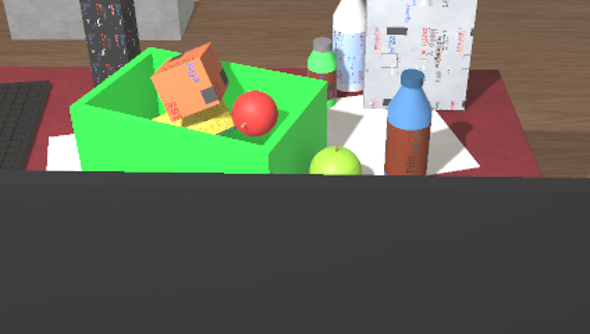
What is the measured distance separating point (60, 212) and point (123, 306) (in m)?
0.120

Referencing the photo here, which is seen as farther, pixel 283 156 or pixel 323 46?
pixel 323 46

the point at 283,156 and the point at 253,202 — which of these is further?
the point at 283,156

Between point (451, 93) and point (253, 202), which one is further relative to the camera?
point (451, 93)

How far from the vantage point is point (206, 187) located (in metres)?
0.636

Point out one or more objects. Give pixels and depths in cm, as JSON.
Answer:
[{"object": "box", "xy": [191, 82], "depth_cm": 97.7}, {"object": "bottle", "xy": [408, 127], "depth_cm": 99.1}]

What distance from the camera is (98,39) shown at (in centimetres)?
115.4

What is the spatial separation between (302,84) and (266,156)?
0.619 ft

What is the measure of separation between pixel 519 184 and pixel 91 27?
0.753 meters

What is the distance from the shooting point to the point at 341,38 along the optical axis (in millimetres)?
1231

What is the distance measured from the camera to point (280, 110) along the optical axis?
43.75 inches

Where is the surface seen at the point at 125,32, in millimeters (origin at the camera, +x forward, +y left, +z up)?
(1150, 263, 209)

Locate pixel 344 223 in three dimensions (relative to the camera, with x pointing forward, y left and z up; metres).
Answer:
(0.653, -0.043, -0.048)

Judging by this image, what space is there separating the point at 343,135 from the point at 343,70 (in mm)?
149

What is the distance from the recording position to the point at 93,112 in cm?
100.4

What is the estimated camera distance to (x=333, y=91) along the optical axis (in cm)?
122.5

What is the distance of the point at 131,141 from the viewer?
3.287 ft

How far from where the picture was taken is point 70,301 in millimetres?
721
